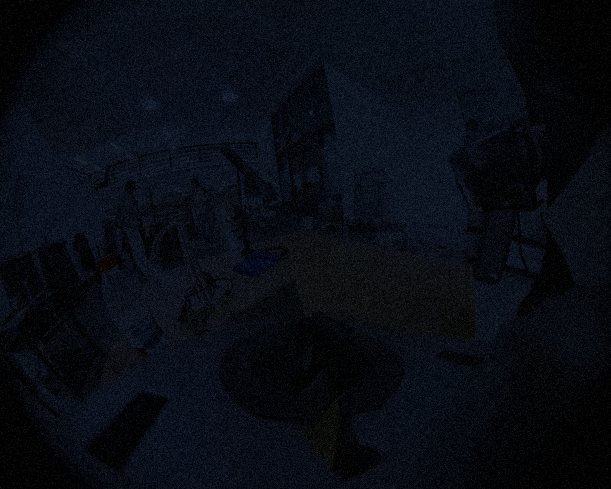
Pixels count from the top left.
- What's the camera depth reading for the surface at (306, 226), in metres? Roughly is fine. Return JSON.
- {"answer_m": 3.4}
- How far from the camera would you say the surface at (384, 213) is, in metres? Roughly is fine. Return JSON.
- {"answer_m": 2.4}
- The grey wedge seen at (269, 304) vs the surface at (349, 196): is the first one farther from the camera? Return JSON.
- {"answer": false}
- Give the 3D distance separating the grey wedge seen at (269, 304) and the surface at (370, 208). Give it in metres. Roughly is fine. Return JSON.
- {"answer_m": 2.9}
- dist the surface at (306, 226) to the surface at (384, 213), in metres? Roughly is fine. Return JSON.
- {"answer_m": 1.7}
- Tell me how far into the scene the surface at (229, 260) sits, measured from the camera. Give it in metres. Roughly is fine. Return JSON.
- {"answer_m": 0.7}
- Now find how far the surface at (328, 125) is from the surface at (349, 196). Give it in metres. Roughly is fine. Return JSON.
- {"answer_m": 2.1}
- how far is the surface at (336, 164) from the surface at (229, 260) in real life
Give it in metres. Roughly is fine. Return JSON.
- {"answer_m": 3.7}
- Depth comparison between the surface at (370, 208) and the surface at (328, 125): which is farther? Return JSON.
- {"answer": "surface at (328, 125)"}
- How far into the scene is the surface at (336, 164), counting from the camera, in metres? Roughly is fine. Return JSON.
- {"answer_m": 3.4}
